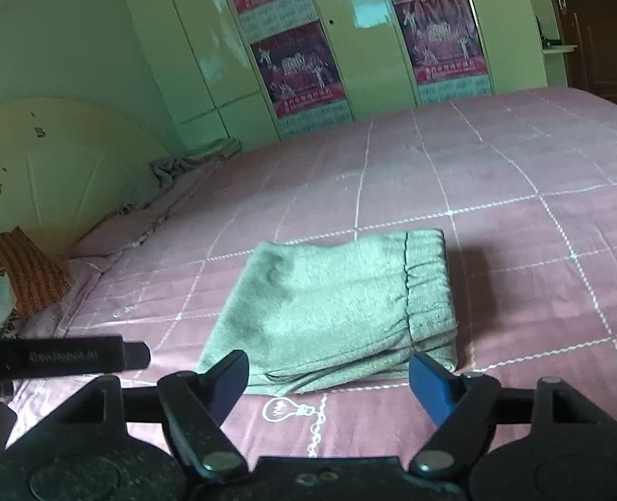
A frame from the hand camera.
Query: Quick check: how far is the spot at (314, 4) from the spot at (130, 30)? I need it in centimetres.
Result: around 101.6 centimeters
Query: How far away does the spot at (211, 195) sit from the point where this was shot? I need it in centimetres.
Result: around 109.9 centimeters
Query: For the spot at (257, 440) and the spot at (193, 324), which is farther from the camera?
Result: the spot at (193, 324)
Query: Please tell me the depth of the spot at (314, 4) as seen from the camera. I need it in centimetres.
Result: around 148.2 centimeters
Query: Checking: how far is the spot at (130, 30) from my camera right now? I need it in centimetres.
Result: around 155.9 centimeters
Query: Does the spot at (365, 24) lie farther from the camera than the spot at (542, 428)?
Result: yes
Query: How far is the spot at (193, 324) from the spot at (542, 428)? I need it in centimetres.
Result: around 54.2 centimeters
